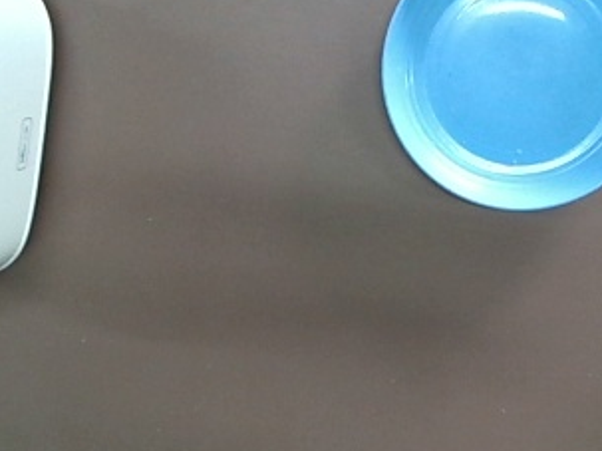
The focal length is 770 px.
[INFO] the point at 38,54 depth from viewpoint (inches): 21.7
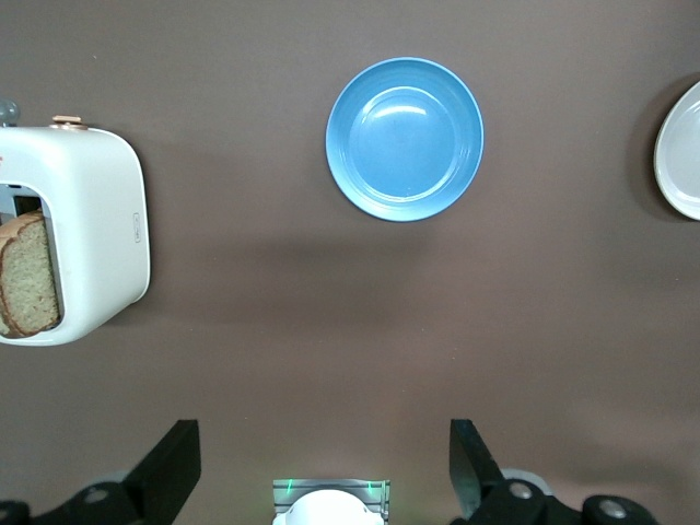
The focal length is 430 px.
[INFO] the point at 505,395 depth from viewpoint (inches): 26.3
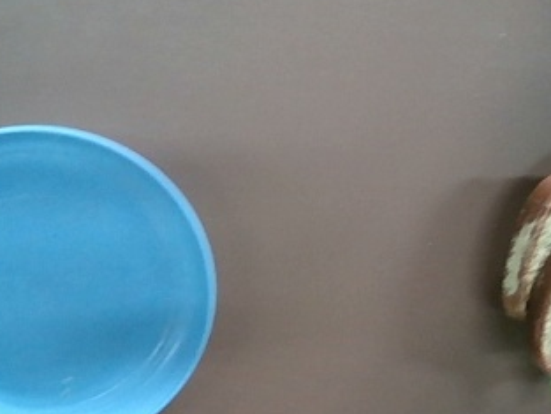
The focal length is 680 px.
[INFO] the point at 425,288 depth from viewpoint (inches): 19.3
